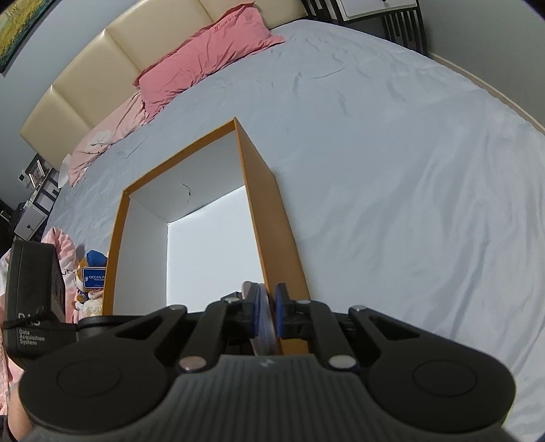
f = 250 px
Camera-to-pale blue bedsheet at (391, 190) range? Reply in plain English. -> 29.4cm from the camera.
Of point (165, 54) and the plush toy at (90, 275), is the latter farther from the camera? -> no
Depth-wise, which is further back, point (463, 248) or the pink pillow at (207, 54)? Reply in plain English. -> That would be the pink pillow at (207, 54).
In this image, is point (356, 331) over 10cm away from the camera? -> no
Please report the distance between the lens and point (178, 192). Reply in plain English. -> Somewhere near 38.3cm.
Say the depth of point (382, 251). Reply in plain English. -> Approximately 26.1cm.
